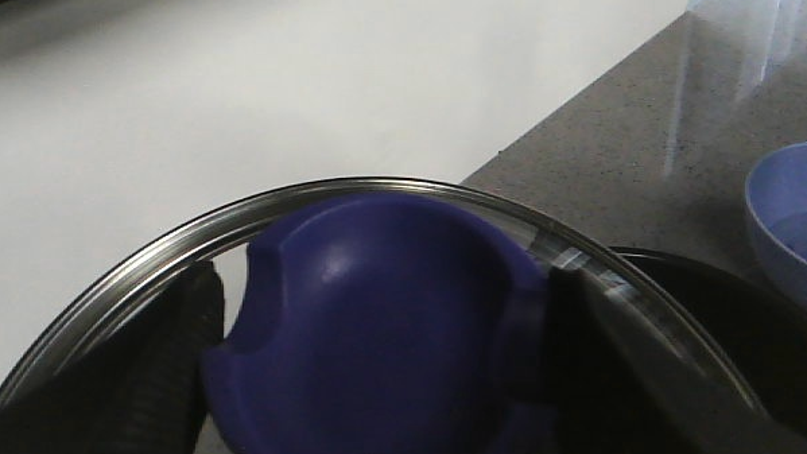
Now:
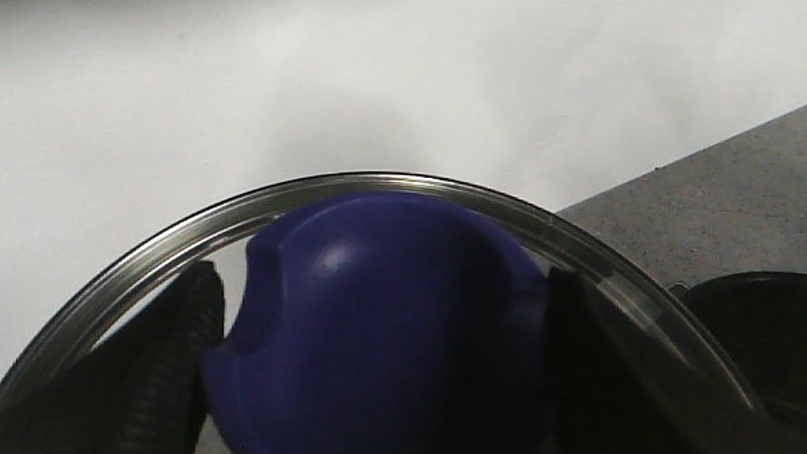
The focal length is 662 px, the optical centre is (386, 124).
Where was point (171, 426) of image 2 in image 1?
on the gripper
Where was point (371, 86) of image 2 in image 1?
[149, 162]
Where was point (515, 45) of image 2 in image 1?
[301, 80]
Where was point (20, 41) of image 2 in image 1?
out of view
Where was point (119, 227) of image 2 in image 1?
out of view
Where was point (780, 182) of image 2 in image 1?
[607, 138]
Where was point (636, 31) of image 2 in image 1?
[427, 36]
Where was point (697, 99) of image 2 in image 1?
[513, 79]
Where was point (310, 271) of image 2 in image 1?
moved
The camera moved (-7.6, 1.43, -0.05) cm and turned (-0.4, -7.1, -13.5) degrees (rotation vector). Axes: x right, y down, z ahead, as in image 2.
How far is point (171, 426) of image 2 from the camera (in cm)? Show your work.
Same point in image 1: it moves with the camera, so can't triangulate
Estimated depth ≈ 9.0 cm
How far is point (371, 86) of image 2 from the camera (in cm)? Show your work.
Same point in image 1: (149, 162)
Lens distortion: small
With the camera's turn undone = (149, 162) rotated by (0.4, 7.1, 13.5) degrees = (236, 111)
Shift in x = 236 − 371 = -135 px
Pixels from centre = 236 − 386 = -150 px
Depth = (focal length × move right − pixels from centre × move ahead) / shift = (662 × (-7.6) − (-150) × (-0.05)) / (-135) = (-5031.2 − 7.5) / (-135) = -5038.7 / (-135) = 37.3 cm
